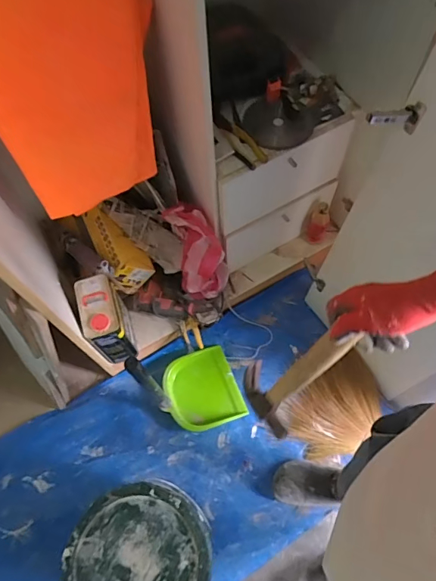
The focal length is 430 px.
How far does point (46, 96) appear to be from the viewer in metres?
0.774

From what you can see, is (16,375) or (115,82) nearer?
(115,82)

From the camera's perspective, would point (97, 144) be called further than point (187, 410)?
No

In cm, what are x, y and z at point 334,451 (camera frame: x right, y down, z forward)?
(33.9, 47.0, 124.7)

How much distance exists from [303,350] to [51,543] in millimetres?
930

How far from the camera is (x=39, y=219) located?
130.6 centimetres

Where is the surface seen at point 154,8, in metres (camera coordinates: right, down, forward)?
(-0.110, -0.486, 0.736)

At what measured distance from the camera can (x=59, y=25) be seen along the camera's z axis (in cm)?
69.1

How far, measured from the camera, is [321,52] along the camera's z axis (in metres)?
1.022

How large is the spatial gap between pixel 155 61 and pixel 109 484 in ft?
3.690

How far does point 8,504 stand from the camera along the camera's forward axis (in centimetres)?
125.1

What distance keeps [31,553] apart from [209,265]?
0.950 meters

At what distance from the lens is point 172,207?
3.737 ft

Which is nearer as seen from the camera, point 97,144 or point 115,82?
point 115,82

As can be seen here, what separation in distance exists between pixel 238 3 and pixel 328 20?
10.47 inches

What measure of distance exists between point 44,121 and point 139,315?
660 mm

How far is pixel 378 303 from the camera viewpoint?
20.22 inches

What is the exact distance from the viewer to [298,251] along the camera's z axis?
55.81 inches

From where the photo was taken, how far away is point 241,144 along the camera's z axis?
1.010 m

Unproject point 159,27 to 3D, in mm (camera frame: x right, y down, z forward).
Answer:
(-104, -466, 756)

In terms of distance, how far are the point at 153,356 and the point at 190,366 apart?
0.124 m

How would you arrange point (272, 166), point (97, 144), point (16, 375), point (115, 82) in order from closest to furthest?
point (115, 82)
point (97, 144)
point (272, 166)
point (16, 375)

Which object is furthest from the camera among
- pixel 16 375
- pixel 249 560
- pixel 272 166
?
pixel 16 375
